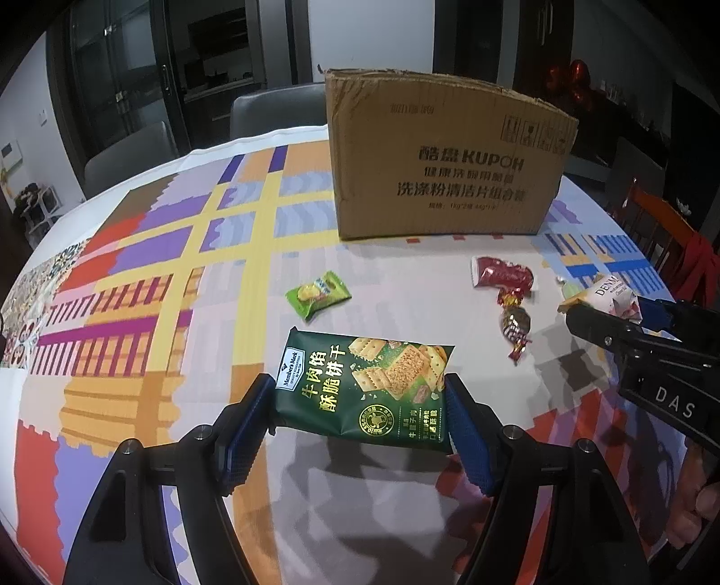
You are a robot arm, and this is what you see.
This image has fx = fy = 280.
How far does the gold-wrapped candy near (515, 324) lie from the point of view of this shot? about 0.179 m
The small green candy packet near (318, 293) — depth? about 0.205 m
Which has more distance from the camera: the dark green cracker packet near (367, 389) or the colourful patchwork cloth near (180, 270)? the colourful patchwork cloth
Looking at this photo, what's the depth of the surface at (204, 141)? about 2.546 m
